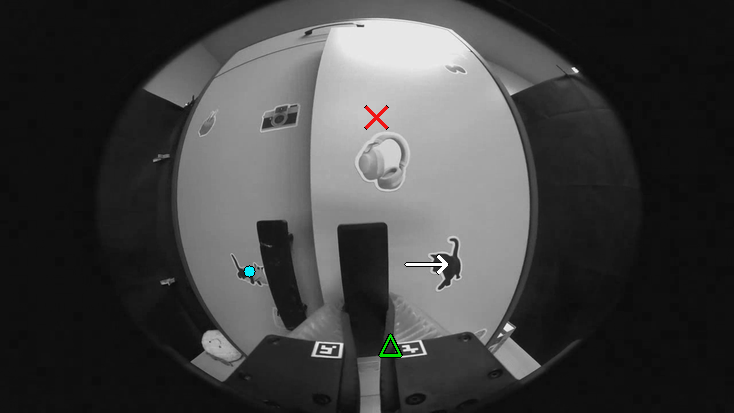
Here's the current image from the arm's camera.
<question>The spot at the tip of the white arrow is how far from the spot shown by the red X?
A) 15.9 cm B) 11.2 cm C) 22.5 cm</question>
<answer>A</answer>
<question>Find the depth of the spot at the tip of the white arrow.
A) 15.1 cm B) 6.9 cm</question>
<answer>A</answer>
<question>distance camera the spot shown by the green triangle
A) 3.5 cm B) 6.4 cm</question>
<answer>B</answer>
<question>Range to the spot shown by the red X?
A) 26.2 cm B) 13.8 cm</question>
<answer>B</answer>
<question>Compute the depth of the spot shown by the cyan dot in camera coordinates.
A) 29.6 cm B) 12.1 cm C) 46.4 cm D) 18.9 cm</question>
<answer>D</answer>
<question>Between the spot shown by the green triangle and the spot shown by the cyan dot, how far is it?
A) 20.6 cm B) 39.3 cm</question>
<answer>A</answer>
